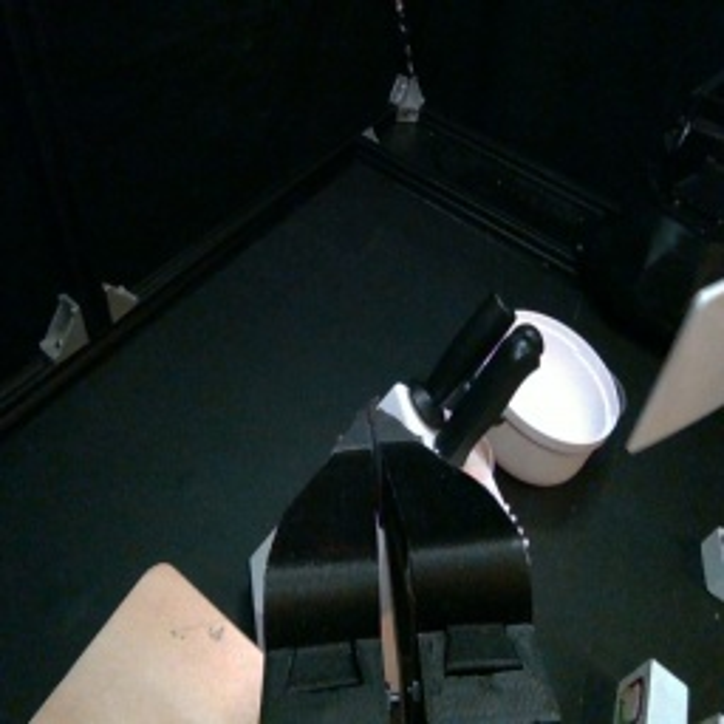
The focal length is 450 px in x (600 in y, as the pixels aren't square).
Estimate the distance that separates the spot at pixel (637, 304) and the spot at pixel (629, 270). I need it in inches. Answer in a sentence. I'd say 1.3 inches.
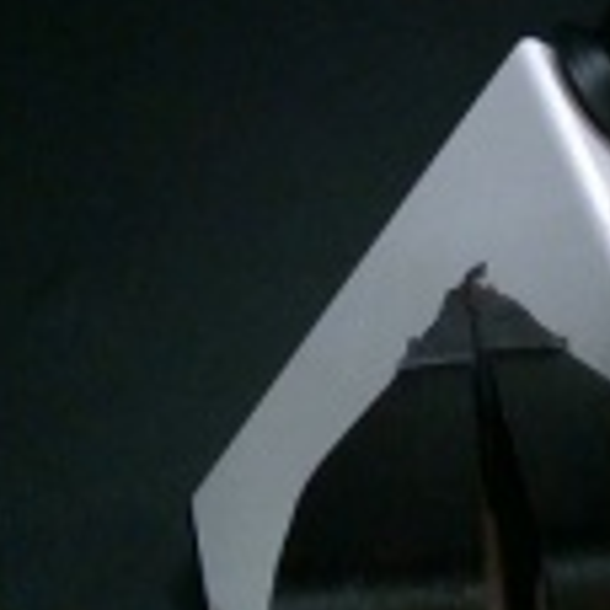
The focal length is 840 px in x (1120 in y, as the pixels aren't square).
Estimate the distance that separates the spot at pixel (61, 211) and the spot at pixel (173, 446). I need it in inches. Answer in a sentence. I'd say 3.0 inches.
